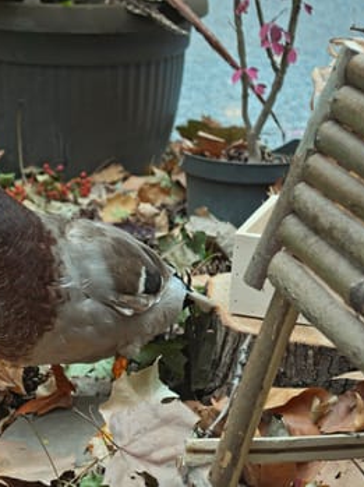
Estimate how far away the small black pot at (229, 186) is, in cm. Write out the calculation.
Opposite edges: (181, 168), (288, 168)
Real size ≈ 30.3 cm
Size in pixels = 288 - 181 = 107 px
Focal length ≈ 1130 px
Distance from the camera = focal length * real size / size in pixels = 1130 * 30.3 / 107 = 320.0 cm
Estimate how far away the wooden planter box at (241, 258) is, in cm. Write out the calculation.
Opposite edges: (269, 196), (262, 318)
Real size ≈ 24.4 cm
Size in pixels = sqrt((269 - 262)^2 + (318 - 196)^2) = 122 px
Distance from the camera = focal length * real size / size in pixels = 1130 * 24.4 / 122 = 226.0 cm
